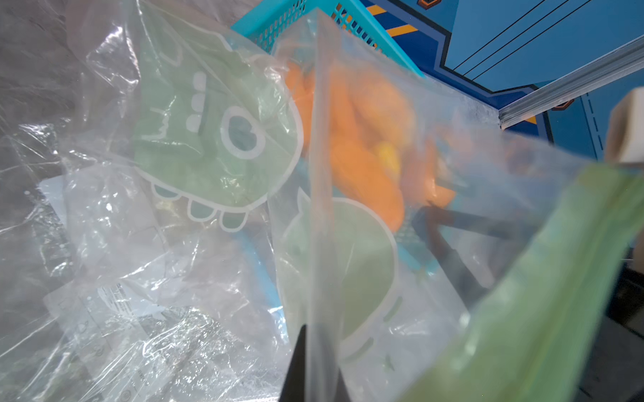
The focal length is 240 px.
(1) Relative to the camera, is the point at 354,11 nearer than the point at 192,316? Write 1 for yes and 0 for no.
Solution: 0
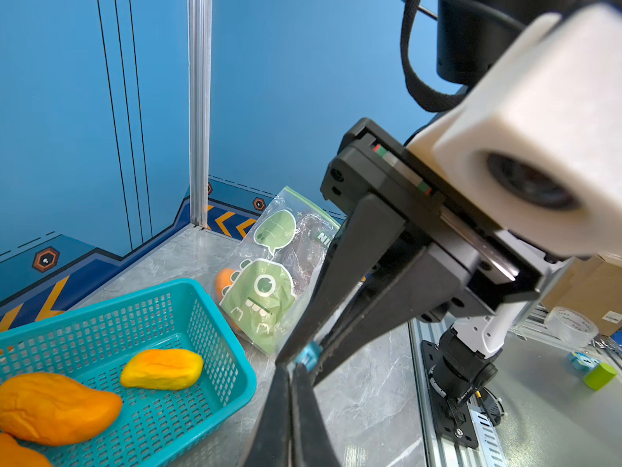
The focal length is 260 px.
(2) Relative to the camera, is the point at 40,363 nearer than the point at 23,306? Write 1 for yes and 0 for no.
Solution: 1
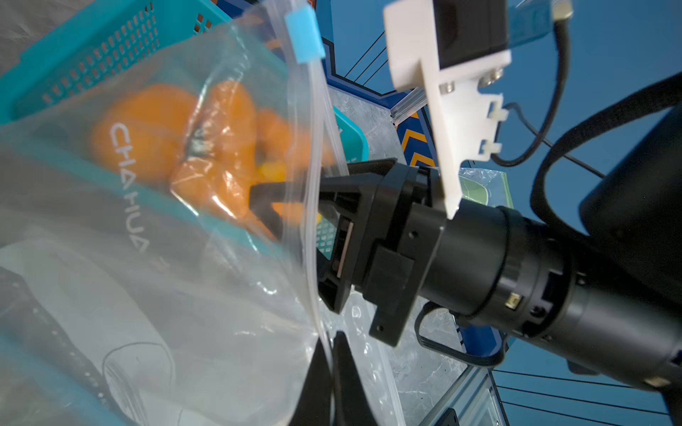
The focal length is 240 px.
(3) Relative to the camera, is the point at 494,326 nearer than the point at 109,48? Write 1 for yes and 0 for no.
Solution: 1
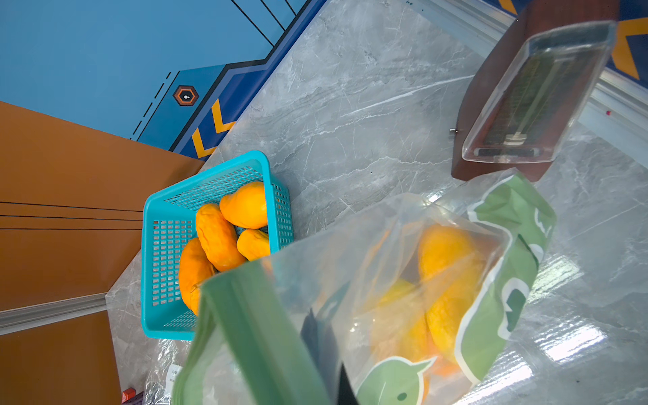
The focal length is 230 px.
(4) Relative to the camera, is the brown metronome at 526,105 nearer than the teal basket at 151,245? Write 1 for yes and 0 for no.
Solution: 1
